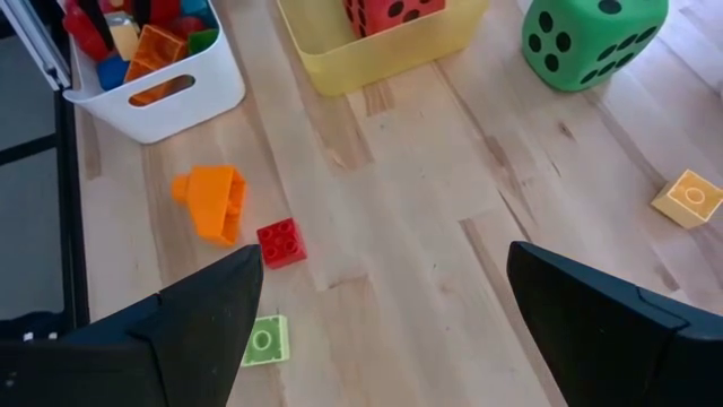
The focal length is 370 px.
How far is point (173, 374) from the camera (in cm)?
6.3
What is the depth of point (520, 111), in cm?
34.4
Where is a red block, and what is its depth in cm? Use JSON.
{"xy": [279, 236], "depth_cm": 29.8}
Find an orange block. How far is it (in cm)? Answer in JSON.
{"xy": [209, 190], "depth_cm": 30.4}
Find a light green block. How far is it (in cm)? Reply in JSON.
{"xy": [267, 346], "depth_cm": 26.5}
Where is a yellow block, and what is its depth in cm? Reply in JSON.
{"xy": [689, 198], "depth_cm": 27.9}
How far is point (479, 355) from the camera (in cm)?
27.1
